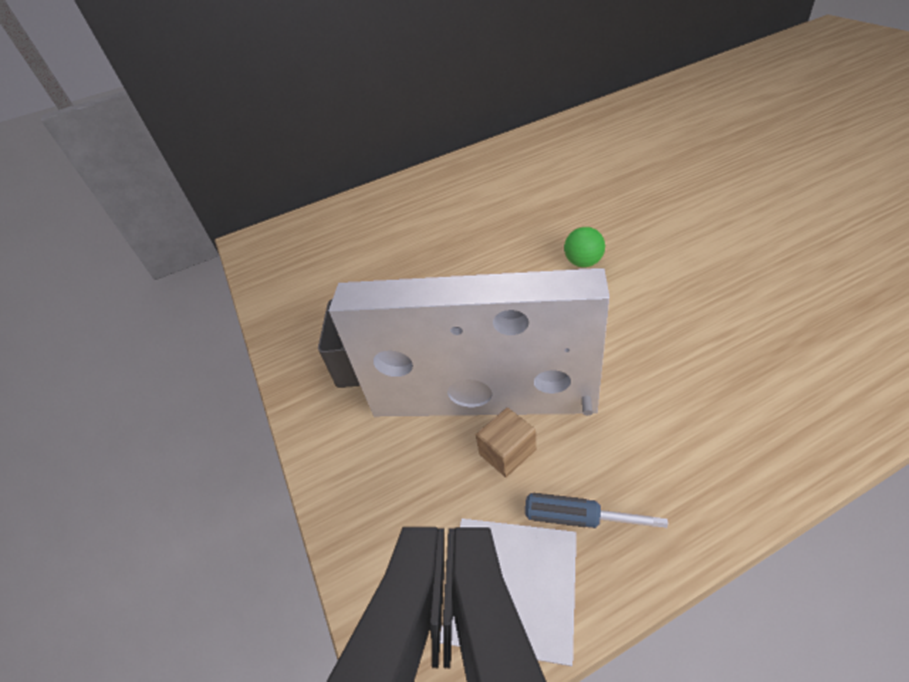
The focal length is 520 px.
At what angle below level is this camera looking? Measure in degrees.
46
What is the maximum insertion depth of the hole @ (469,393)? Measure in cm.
0.3
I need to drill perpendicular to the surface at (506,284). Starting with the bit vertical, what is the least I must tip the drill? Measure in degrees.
0
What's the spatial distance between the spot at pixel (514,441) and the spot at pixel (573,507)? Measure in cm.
6.6
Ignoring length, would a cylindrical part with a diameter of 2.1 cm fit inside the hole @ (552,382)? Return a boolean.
True
